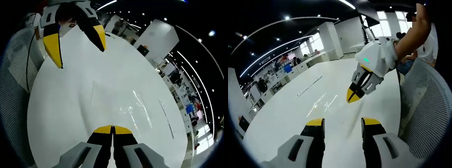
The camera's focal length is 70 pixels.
The white table located at x=63, y=116 from the surface at x=81, y=42, distance? A rough figure will do.
=> Estimated: 42 centimeters.
distance from camera to the white table located at x=63, y=116? A rough figure will do.
=> Estimated at 12 centimeters.
how far apart the surface at x=154, y=135 and the surface at x=121, y=96
A rough figure will do.
=> I'd say 21 centimeters.
Okay, the surface at x=70, y=56 versus the surface at x=140, y=133: which one's closer to the camera?
=> That's the surface at x=140, y=133.
